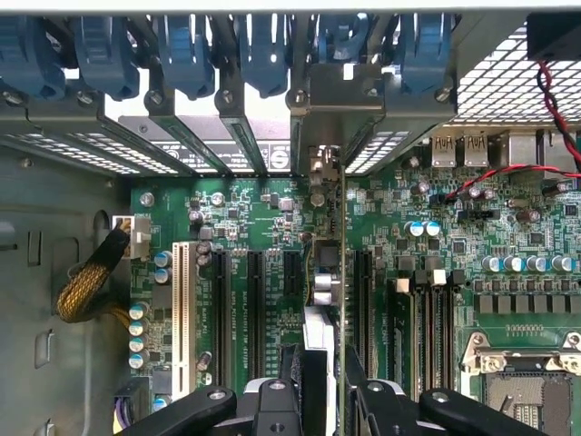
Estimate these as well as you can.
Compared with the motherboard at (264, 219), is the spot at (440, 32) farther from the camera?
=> nope
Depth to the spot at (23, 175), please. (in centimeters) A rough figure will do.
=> about 14 cm
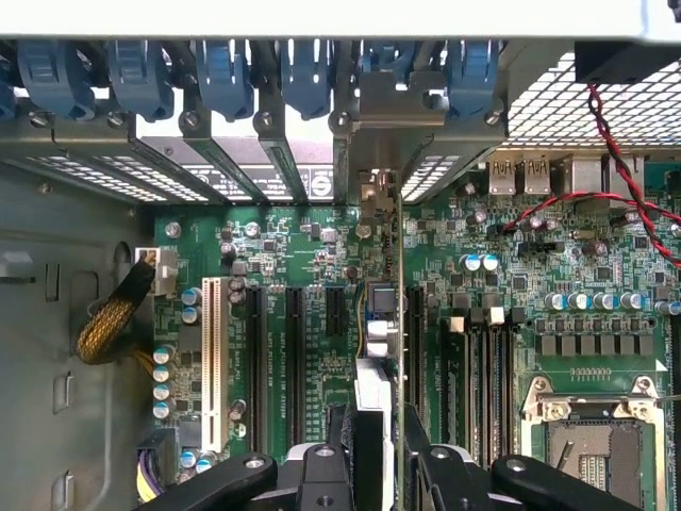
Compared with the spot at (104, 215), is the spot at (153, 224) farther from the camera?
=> yep
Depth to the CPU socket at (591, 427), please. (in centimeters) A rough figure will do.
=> about 22 cm
